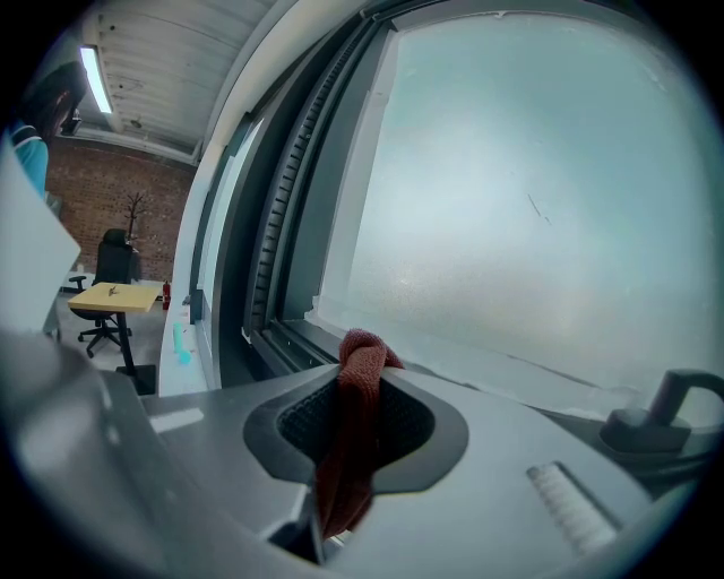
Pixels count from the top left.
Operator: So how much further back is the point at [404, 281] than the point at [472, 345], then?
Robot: 4.3 cm
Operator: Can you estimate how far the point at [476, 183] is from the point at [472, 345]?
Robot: 14.4 cm
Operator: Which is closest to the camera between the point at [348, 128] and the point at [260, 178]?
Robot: the point at [260, 178]
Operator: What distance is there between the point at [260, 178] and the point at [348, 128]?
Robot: 15.0 cm
